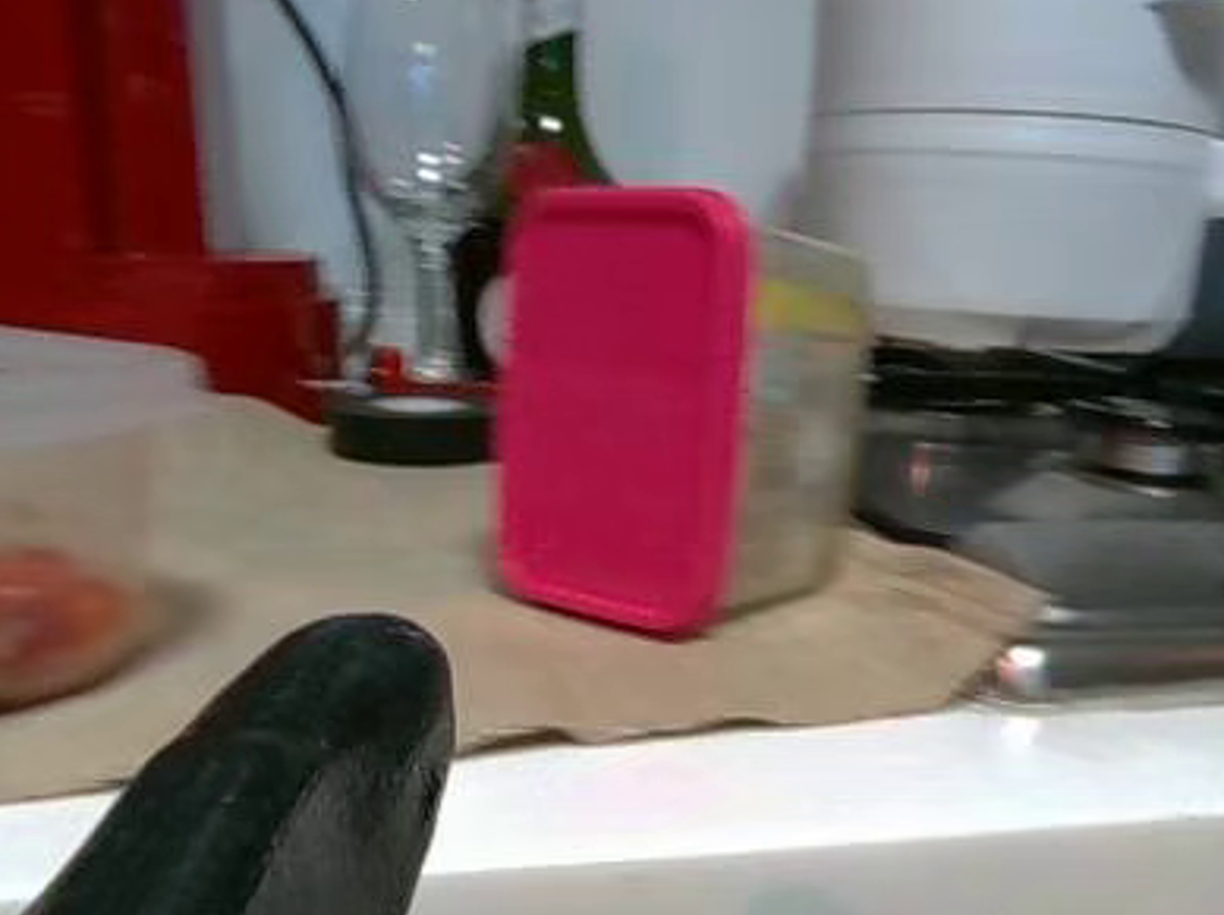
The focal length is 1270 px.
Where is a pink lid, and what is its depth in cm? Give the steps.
Position in the image: (618, 419)
Edge pixels: (607, 620), (637, 190)
Span in the image = √((637 - 607)² + (620 - 190)²) = 431 px
Real span ≈ 9.1 cm
Depth = focal length × real span / span in the image = 1270 × 9.1 / 431 = 26.8 cm
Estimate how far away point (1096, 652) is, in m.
0.26
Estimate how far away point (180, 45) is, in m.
0.51
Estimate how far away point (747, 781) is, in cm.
21.1
